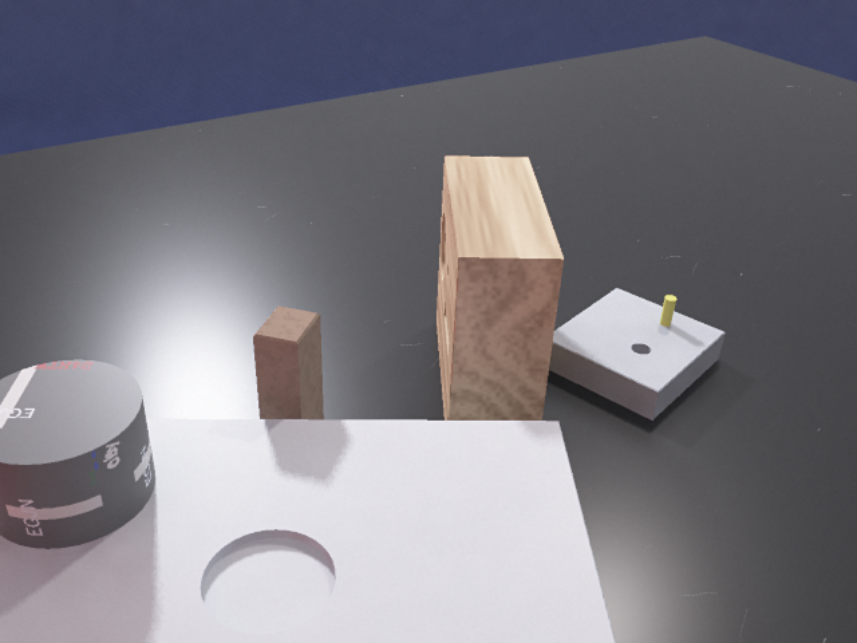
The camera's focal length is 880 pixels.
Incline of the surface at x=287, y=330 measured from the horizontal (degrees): 0
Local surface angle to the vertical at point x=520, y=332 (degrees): 0
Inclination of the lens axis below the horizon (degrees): 32
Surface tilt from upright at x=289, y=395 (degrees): 0
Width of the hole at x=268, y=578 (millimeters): 36
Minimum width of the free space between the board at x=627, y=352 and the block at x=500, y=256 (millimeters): 9
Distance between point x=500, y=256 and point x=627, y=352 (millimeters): 110
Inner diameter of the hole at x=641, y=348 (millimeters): 9
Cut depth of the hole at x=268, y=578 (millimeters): 3
